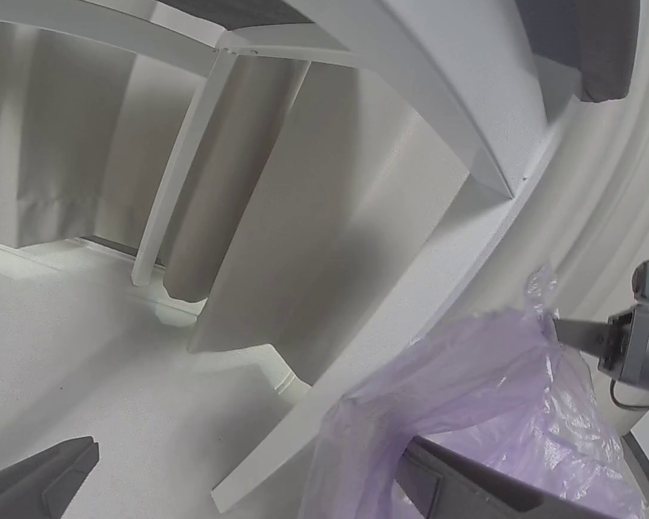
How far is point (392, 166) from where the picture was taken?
39.7 cm

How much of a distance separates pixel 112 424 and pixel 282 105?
41.9 cm

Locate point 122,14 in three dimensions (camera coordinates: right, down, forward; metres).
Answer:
(-0.184, -0.264, 0.227)

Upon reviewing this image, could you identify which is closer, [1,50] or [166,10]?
[1,50]

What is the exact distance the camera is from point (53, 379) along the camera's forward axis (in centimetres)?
24.1

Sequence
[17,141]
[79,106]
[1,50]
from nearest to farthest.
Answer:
1. [1,50]
2. [17,141]
3. [79,106]

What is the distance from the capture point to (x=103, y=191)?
41.5 centimetres

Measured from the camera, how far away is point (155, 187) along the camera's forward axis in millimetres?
433

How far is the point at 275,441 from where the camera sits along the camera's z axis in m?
0.206

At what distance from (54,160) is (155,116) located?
160 mm

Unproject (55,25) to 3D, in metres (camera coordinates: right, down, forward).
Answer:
(-0.241, -0.247, 0.187)

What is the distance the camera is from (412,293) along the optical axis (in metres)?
0.160

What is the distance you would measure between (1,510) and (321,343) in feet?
1.405

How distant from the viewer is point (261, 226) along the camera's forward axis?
329 millimetres

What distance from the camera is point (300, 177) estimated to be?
32.1cm

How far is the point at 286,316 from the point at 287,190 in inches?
8.52

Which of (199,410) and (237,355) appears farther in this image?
(237,355)

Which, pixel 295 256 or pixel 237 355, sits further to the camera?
pixel 237 355

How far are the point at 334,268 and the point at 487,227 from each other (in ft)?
0.992

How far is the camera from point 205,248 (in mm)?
415

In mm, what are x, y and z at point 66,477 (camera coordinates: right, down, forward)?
(-64, 58, 49)

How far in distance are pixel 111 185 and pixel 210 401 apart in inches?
14.71

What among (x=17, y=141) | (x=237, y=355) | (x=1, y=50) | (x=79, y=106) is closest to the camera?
(x=1, y=50)
